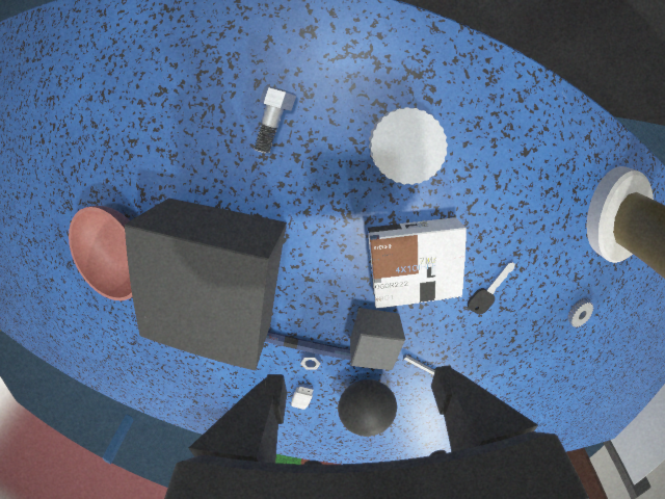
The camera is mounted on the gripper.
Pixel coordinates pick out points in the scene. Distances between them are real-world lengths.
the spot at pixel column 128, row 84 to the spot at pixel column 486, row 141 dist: 26.9cm
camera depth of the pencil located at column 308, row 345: 25.3cm
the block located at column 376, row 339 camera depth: 21.5cm
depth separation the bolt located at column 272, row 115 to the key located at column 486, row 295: 6.3cm
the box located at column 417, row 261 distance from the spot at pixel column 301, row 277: 8.9cm
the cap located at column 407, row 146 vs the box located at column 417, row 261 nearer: the cap
